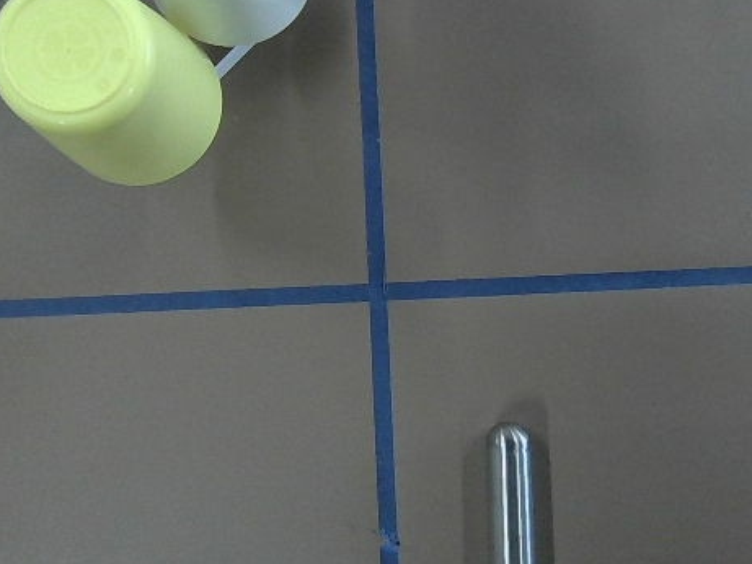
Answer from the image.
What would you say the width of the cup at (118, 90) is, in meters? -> 0.059 meters.
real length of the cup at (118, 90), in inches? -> 3.7 inches.
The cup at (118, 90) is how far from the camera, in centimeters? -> 26.2 centimeters.
